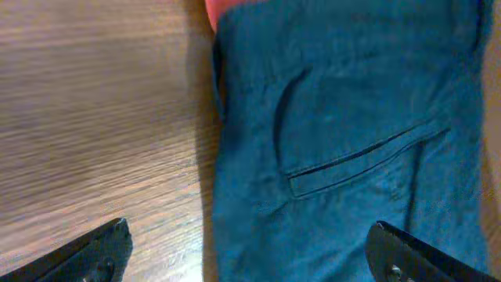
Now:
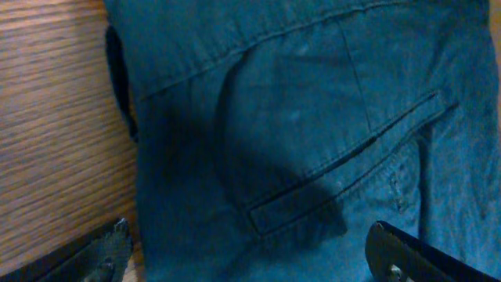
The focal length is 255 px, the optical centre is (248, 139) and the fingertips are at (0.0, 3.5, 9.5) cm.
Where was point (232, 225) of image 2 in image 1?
[276, 187]
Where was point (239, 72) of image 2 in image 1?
[297, 84]
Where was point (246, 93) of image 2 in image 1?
[300, 98]
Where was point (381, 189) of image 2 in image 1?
[381, 181]
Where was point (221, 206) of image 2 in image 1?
[271, 173]
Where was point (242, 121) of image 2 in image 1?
[294, 116]
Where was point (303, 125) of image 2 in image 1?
[333, 126]
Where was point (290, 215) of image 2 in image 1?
[317, 186]
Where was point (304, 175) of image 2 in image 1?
[330, 160]
